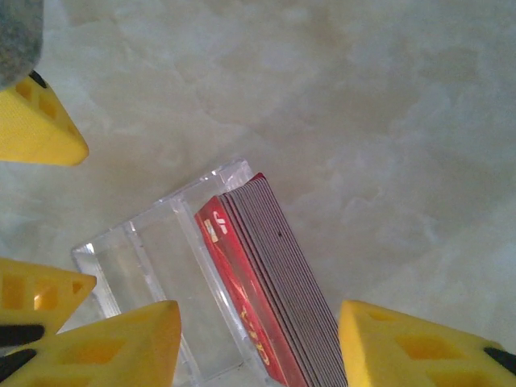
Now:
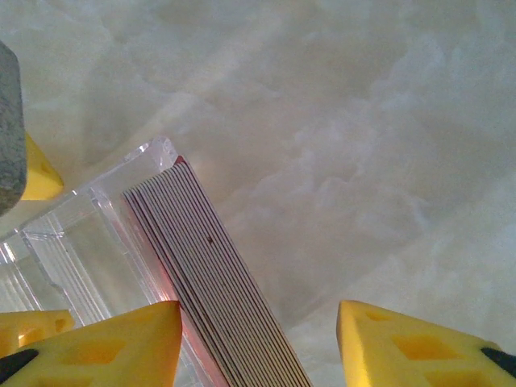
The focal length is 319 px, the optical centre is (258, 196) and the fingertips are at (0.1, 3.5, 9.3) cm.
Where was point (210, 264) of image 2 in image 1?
[280, 253]
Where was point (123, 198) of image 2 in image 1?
[217, 201]
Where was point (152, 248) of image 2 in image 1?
[237, 239]
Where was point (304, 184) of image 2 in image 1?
[334, 202]
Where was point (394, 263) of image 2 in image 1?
[408, 271]
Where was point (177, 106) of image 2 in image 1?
[232, 135]
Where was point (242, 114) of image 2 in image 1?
[284, 143]
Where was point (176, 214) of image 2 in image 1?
[256, 215]
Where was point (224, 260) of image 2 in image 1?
[290, 251]
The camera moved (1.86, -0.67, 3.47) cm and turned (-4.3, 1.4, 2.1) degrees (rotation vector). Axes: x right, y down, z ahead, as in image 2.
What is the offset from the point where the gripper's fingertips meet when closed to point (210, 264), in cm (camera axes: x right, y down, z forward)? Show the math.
In image 1: (280, 253)
Lens distortion: small
With the camera's turn undone = (280, 253) rotated by (4.3, -1.4, -2.1) degrees = (274, 228)
Disparity in x = 274 - 210 = 64 px
Pixels from centre = 274 - 258 = 16 px
Depth = (focal length × move right - pixels from centre × move ahead) / disparity = (319 × 1.86 - 16 × 3.47) / 64 = (593.34 - 55.52) / 64 = 537.82 / 64 = 8.4 cm
Right of the camera = (x - centre x) × depth / focal length = (210 - 258) × 8.4 / 319 = -1.3 cm
Down from the camera = (y - centre y) × depth / focal length = (264 - 196) × 8.4 / 319 = 1.8 cm
Offset = (right, down, depth) - fingertips = (-1.3, 1.8, 8.4) - (0.1, 3.5, 9.3) = (-1.4, -1.7, -0.9) cm
If I closed now, would that point be between the fingertips? no
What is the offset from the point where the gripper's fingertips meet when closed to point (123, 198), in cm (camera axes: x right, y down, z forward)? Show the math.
In image 1: (217, 201)
Lens distortion: small
With the camera's turn undone = (217, 201) rotated by (4.3, -1.4, -2.1) degrees = (209, 179)
Disparity in x = 209 - 123 = 86 px
Pixels from centre = 209 - 258 = -49 px
Depth = (focal length × move right - pixels from centre × move ahead) / disparity = (319 × 1.86 - (-49) × 3.47) / 86 = (593.34 - (-170.03)) / 86 = 763.37 / 86 = 8.9 cm
Right of the camera = (x - centre x) × depth / focal length = (123 - 258) × 8.9 / 319 = -3.8 cm
Down from the camera = (y - centre y) × depth / focal length = (198 - 196) × 8.9 / 319 = 0.1 cm
Offset = (right, down, depth) - fingertips = (-3.8, 0.1, 8.9) - (0.1, 3.5, 9.3) = (-3.9, -3.4, -0.4) cm
If I closed now, would that point be between the fingertips? no
